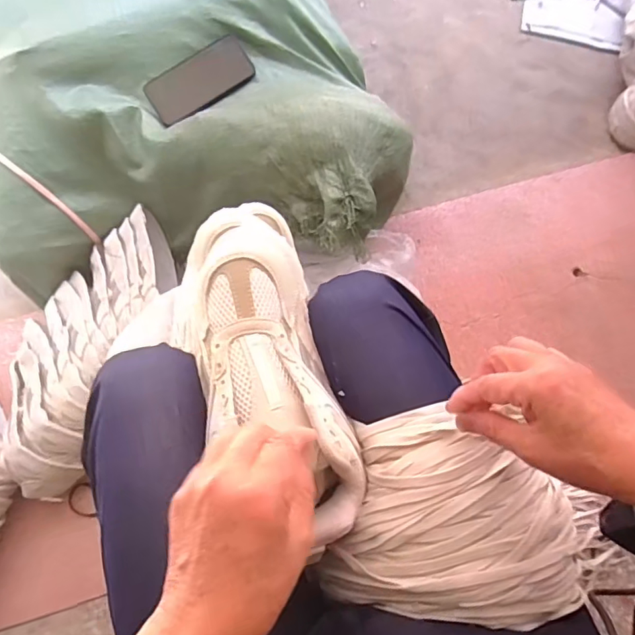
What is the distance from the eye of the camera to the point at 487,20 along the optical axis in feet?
4.09

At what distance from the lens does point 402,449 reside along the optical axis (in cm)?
36.2

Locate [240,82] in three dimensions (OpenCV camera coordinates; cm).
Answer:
(-12.2, -37.2, 79.5)

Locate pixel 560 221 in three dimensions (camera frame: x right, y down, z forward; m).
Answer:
(0.492, -0.193, 1.016)

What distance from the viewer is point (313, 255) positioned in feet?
2.81

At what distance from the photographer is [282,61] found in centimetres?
81.0

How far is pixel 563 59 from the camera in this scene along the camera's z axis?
1186mm

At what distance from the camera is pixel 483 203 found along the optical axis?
3.358 ft

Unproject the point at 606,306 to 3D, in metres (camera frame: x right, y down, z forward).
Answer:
(0.547, -0.021, 0.951)

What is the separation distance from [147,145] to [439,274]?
560mm

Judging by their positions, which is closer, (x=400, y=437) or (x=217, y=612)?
(x=217, y=612)

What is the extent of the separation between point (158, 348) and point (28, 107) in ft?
1.82

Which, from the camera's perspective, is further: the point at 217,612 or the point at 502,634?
the point at 502,634

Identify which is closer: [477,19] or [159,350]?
[159,350]

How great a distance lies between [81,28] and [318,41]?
362 mm

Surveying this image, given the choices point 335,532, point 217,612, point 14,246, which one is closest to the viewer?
point 217,612

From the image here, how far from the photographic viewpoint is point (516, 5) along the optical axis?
126.2 cm

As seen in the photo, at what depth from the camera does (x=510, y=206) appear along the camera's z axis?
3.351 feet

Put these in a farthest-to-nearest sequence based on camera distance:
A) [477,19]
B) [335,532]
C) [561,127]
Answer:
[477,19]
[561,127]
[335,532]

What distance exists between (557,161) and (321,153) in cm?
68.2

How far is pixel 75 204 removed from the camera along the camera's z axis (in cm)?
79.0

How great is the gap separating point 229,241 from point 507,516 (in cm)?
29.7

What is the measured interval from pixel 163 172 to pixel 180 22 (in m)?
0.23
